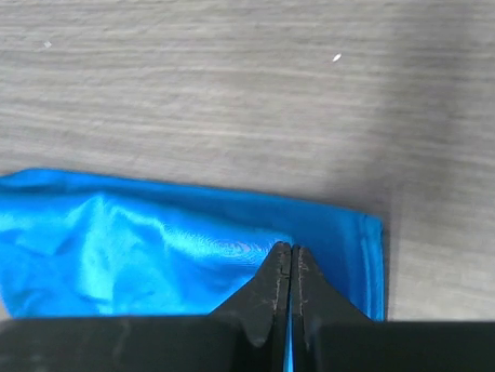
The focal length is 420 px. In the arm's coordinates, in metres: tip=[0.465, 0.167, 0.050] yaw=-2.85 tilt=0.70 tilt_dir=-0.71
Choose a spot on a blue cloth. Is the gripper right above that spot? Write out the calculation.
Blue cloth: pixel (78, 244)
Where the gripper would land: (323, 228)
Error right in the image ≈ -0.149 m
Error up in the image ≈ -0.033 m
Image right, in the arm's axes = (cos(yaw), sin(yaw)) = (cos(-2.85), sin(-2.85)) = (-0.958, -0.287)
Image up, in the arm's axes = (-sin(yaw), cos(yaw)) = (0.287, -0.958)
Move = error right × image right + error up × image up = -0.149 × (-0.958, -0.287) + (-0.033) × (0.287, -0.958) = (0.133, 0.074) m
Goal = tip + move = (0.465, 0.167) + (0.133, 0.074) = (0.598, 0.241) m
Distance to move = √(0.133² + 0.074²) = 0.152 m
Lined up (within 0.02 m)? 0.152 ≥ 0.02, so no
